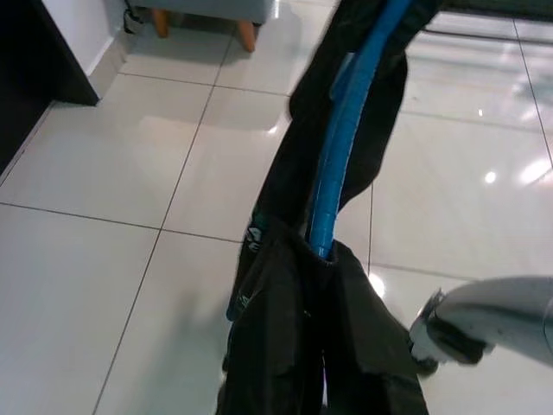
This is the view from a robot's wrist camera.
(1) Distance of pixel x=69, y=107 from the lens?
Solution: 1.10 m
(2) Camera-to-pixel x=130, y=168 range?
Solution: 0.99 m
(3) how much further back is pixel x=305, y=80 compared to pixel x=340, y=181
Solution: 0.06 m
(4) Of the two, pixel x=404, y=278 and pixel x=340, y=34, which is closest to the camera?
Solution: pixel x=340, y=34
